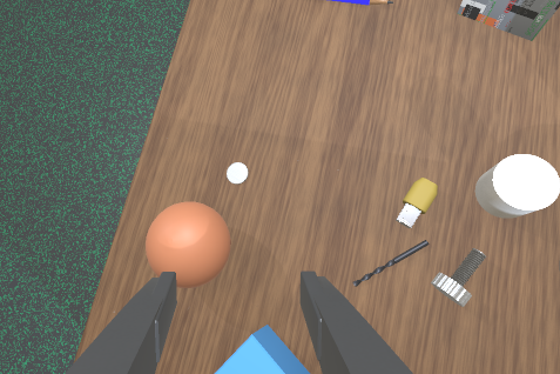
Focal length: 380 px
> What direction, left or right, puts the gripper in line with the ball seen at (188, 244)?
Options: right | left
left
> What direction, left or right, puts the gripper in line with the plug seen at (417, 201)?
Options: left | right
right
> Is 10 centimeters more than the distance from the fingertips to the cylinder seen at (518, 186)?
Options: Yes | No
No
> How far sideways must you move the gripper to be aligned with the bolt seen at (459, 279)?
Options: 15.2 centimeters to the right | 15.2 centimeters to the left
15.2 centimeters to the right
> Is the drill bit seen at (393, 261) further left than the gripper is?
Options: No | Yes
No
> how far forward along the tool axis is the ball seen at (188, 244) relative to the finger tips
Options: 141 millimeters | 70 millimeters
141 millimeters
